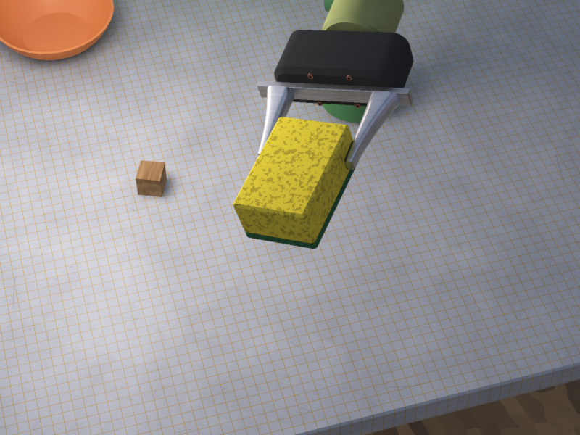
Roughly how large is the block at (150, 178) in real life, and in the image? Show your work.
True span ~ 3.4 cm
Edges: (149, 195), (152, 161)
Span in the image = sqrt((152 - 149)**2 + (195 - 161)**2) = 34 px
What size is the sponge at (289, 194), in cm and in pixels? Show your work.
True span ~ 10.3 cm
Edges: (268, 240), (324, 122)
Span in the image = sqrt((324 - 268)**2 + (240 - 122)**2) = 131 px
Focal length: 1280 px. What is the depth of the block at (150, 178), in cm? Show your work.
Distance = focal length * true span / span in the image = 1280 * 3.4 / 34 = 128.0 cm
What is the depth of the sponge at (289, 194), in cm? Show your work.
Distance = focal length * true span / span in the image = 1280 * 10.3 / 131 = 100.6 cm
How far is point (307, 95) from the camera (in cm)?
106.7
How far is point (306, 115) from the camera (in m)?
1.384
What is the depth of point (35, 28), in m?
1.471
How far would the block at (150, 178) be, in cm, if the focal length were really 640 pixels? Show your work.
Distance = focal length * true span / span in the image = 640 * 3.4 / 34 = 64.0 cm
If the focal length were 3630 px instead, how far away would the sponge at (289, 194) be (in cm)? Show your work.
Distance = focal length * true span / span in the image = 3630 * 10.3 / 131 = 285.4 cm
